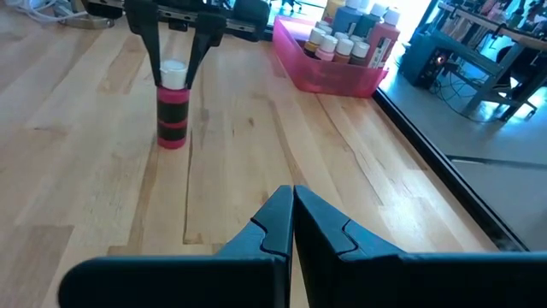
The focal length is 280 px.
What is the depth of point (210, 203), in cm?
28.2
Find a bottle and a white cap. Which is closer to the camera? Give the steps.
Bottle: pixel (348, 14), depth: about 53.6 cm
White cap: pixel (173, 68), depth: about 27.2 cm
Comparison: 27.2 < 53.6
Closer: white cap
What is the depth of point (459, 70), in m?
3.31
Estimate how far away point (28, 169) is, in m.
0.26
